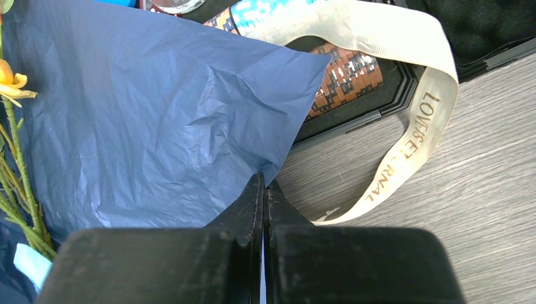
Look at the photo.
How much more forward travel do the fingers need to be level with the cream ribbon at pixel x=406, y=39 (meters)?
0.048
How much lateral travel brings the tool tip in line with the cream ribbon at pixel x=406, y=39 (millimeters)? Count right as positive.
71
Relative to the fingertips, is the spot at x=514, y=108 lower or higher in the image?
higher
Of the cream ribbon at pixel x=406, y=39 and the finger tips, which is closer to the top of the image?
the cream ribbon at pixel x=406, y=39
